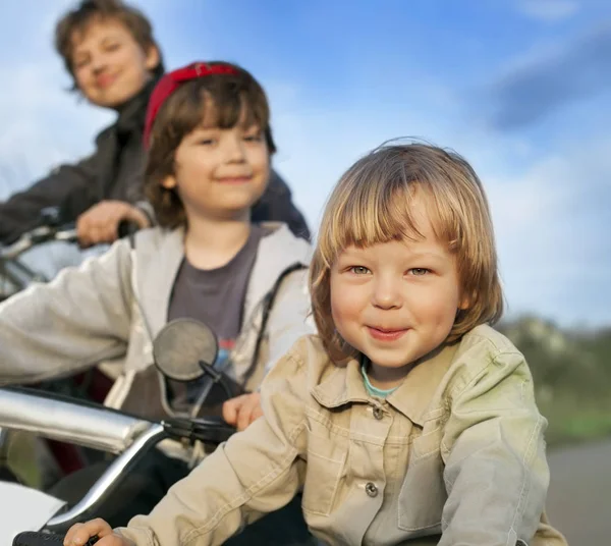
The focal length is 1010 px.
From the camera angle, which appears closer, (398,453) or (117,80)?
(398,453)

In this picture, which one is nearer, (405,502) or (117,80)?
(405,502)

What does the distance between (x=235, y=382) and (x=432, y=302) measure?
1.11 metres

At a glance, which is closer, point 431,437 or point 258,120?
point 431,437

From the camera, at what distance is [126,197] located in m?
4.01

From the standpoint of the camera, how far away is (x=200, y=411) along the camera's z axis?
2.90 meters

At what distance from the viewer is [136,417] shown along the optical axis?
7.54ft

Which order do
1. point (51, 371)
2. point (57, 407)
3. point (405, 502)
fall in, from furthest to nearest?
point (51, 371)
point (57, 407)
point (405, 502)

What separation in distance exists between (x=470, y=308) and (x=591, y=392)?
22.4 ft

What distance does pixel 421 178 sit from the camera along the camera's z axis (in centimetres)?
201

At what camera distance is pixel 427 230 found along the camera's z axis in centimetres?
197

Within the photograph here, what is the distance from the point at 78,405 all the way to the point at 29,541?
0.53m

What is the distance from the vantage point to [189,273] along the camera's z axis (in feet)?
10.5

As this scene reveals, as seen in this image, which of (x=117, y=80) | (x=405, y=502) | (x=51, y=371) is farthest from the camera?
(x=117, y=80)

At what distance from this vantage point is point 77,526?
1879 mm

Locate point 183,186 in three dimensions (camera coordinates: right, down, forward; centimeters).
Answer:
(-40, -28, 332)

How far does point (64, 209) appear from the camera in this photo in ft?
13.8

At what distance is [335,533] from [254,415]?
400 mm

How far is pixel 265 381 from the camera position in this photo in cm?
229

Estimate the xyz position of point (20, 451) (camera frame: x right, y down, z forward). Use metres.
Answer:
(-0.75, 0.47, 2.67)

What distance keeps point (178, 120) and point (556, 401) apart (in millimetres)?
5752

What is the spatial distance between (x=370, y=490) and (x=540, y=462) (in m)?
0.38

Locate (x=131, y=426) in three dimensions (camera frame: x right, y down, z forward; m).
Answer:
(-0.39, 0.35, 2.27)
